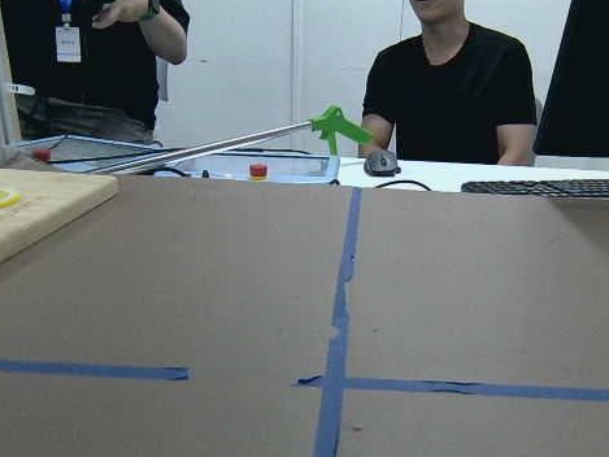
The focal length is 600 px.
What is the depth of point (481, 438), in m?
0.265
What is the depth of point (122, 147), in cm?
114.0
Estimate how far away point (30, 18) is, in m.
1.473
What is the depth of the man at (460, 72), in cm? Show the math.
True span ≈ 43.7 cm
Edges: (372, 68), (531, 76)
Apparent span = √((531 − 372)² + (76 − 68)²) = 159 px
Distance = focal length × true span / apparent span = 600 × 43.7 / 159 = 164.9 cm
